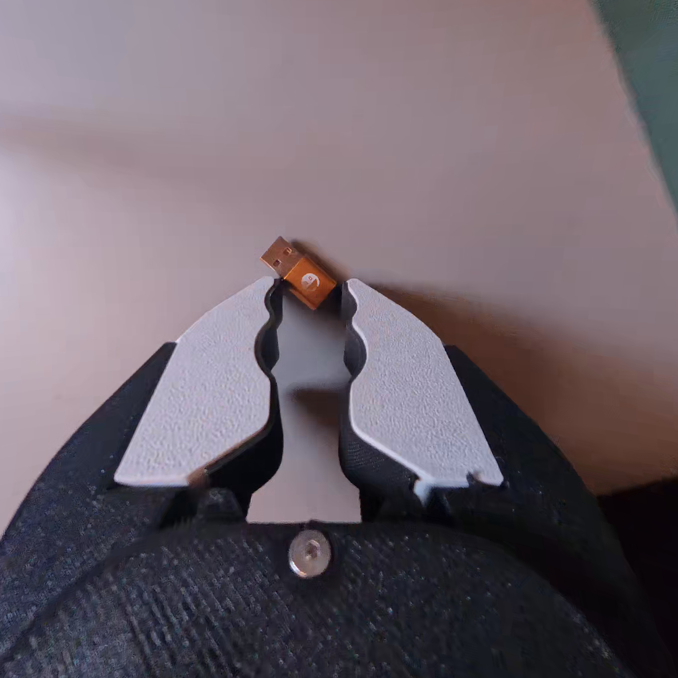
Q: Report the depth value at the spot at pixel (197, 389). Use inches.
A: 3.1
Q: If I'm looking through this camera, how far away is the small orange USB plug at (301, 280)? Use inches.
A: 5.1
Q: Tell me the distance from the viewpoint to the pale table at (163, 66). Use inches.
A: 4.8
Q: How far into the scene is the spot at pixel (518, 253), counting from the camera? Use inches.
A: 6.3
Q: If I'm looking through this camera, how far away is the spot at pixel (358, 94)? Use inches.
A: 5.3
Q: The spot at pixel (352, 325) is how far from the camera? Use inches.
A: 4.0
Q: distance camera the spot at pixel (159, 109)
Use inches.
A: 4.9
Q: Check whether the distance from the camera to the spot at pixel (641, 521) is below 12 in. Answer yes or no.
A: Yes
